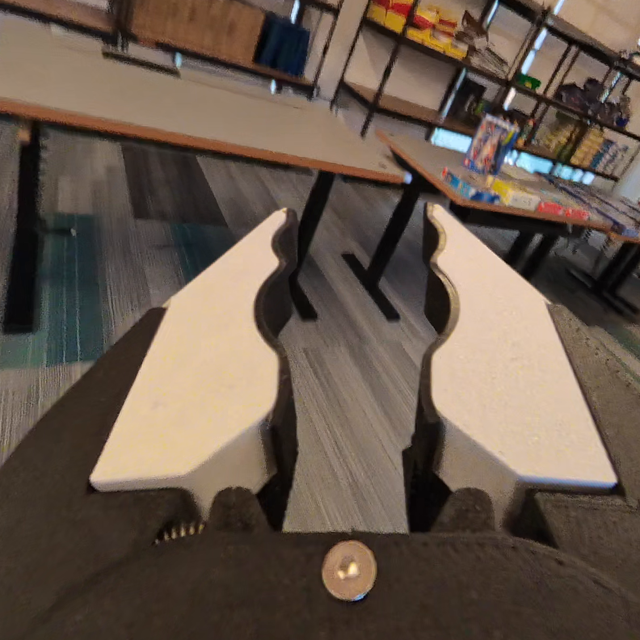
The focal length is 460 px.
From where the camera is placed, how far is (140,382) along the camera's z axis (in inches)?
3.26

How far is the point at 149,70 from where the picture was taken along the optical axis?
155.6cm

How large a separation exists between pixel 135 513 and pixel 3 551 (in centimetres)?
1.5

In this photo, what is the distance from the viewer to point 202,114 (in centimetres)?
136.1

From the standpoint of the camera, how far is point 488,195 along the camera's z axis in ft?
5.810

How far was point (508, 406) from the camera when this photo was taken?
73 mm

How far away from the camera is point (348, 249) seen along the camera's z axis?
8.844ft

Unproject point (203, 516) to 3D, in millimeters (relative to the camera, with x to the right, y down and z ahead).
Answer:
(-16, 27, 72)

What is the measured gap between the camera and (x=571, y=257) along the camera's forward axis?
4046mm

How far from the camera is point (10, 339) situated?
152.4 centimetres

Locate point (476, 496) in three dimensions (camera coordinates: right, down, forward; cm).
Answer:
(2.1, 2.3, 6.3)

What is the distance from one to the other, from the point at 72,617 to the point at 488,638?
1.66 inches

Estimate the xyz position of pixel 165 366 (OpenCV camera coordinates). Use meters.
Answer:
(-0.026, 0.007, 0.085)

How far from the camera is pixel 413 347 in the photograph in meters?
2.149
